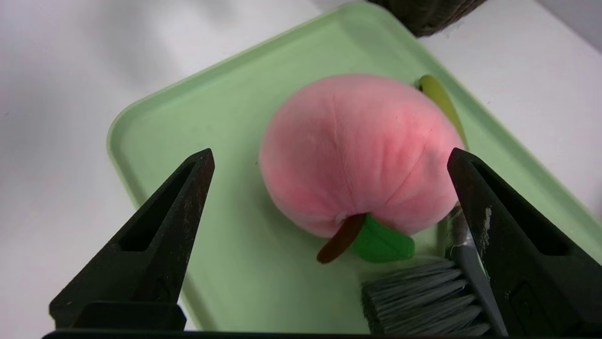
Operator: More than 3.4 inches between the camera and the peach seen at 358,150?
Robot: yes
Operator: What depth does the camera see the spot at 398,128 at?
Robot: 6.1 inches
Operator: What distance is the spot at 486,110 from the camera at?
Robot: 10.0 inches
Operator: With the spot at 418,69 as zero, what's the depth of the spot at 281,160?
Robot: -4.3 inches
